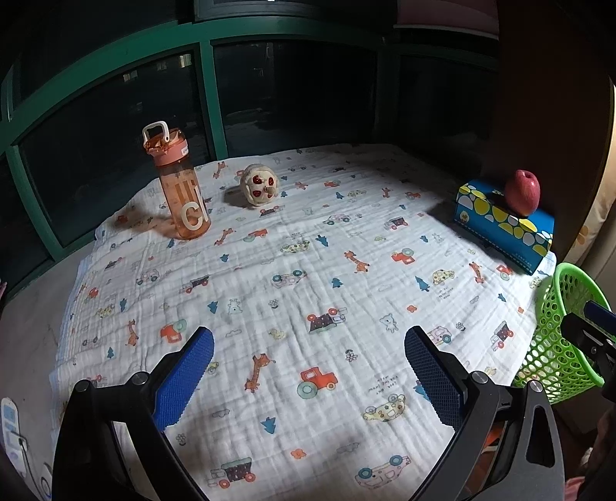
- With the camera at the origin and axes x forward, y left, z up, what are the coordinates of the bottle in mm?
= [304, 226, 187]
- I need the 3D location of the plush toy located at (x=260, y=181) in the camera's coordinate frame (x forward, y left, z up). What is it in mm?
= [458, 96, 164]
